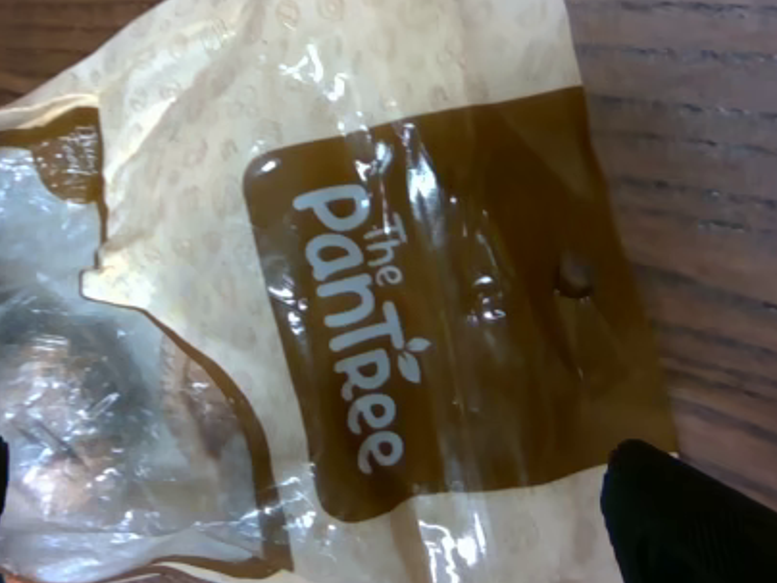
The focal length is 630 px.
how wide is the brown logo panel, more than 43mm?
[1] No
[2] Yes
2
